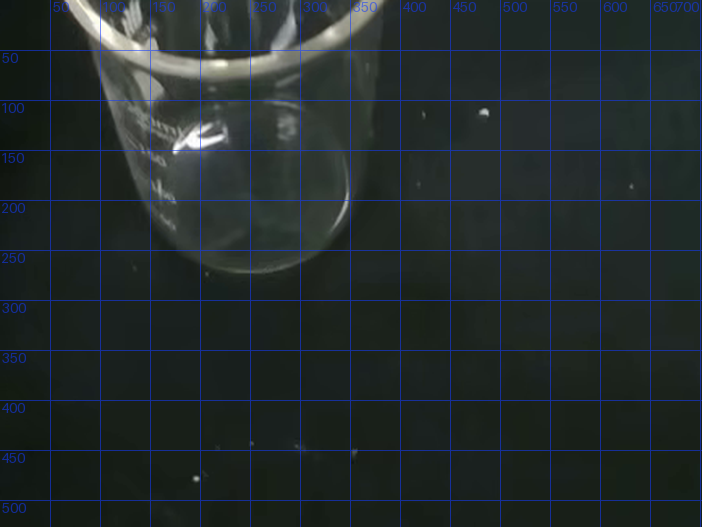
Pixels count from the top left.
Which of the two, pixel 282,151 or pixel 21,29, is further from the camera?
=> Pixel 21,29
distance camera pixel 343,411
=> 251 millimeters
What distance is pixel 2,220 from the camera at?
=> 269 millimeters
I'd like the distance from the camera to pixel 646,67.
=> 299 millimeters
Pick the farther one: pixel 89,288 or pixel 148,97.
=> Pixel 89,288
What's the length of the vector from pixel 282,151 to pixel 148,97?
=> 36 millimeters
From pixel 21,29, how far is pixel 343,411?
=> 154 millimeters
